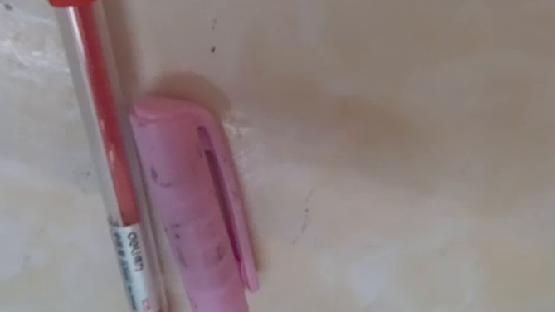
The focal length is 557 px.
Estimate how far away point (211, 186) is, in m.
0.12
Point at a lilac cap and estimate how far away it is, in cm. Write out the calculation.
Location: (198, 218)
Endpoints: (159, 225), (245, 199)
Span in the image = √((245 - 159)² + (225 - 199)²) = 90 px
Real span ≈ 2.0 cm
Distance = focal length × real span / span in the image = 557 × 2.0 / 90 = 12.4 cm
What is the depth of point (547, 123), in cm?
12.6
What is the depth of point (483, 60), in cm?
11.9
